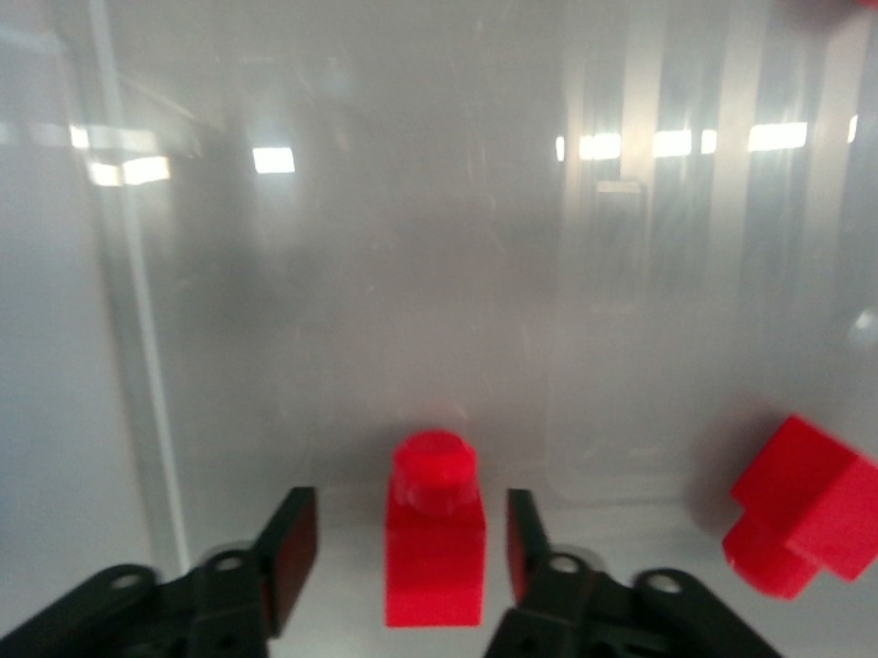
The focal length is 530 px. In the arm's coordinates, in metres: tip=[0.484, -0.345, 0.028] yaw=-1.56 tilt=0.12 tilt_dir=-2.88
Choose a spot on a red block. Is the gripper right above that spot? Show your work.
Red block: at (434, 531)
Going straight down, the gripper lands at: (409, 535)
Error right in the picture ≈ 0.008 m
Error up in the picture ≈ 0.006 m
Picture right, in the arm's axes = (cos(yaw), sin(yaw)) = (cos(-1.56), sin(-1.56)) = (0.011, -1.000)
Picture up, in the arm's axes = (-sin(yaw), cos(yaw)) = (1.000, 0.011)
Move = error right * picture right + error up * picture up = 0.008 * (0.011, -1.000) + 0.006 * (1.000, 0.011) = (0.006, -0.008) m
New position = tip + move = (0.484, -0.345) + (0.006, -0.008) = (0.490, -0.353) m
Length of the move = sqrt(0.006^2 + (-0.008)^2) = 0.010 m
Lined up (within 0.02 m)? 0.010 < 0.02, so yes
